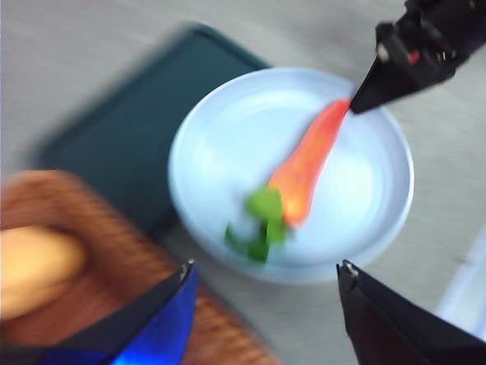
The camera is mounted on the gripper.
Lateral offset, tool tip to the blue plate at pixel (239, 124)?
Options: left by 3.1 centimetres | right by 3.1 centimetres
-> left by 3.1 centimetres
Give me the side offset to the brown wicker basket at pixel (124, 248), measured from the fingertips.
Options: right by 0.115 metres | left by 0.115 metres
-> left by 0.115 metres
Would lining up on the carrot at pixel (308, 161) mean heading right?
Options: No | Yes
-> Yes
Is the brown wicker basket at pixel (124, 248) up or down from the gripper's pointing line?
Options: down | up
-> down
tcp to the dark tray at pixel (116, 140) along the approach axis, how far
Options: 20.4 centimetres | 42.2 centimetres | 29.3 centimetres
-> 29.3 centimetres
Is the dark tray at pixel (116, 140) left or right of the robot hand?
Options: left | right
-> left
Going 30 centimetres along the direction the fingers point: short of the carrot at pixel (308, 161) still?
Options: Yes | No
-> No
